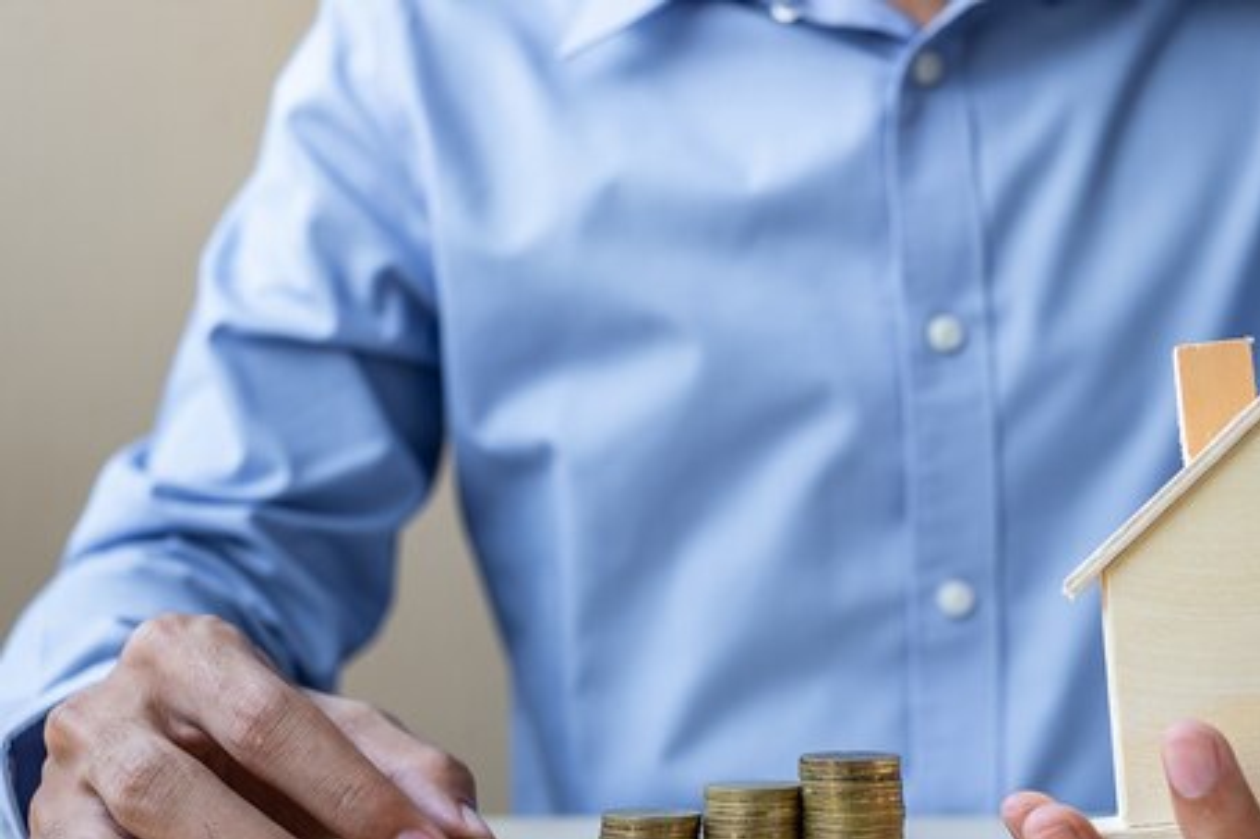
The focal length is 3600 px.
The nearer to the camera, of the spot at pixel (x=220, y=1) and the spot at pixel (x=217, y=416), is the spot at pixel (x=217, y=416).
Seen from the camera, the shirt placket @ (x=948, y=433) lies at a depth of one hundred nineteen centimetres.
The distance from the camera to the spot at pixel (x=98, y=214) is one hundred thirty-eight centimetres.
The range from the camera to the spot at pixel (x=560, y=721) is one hundred twenty-six centimetres.
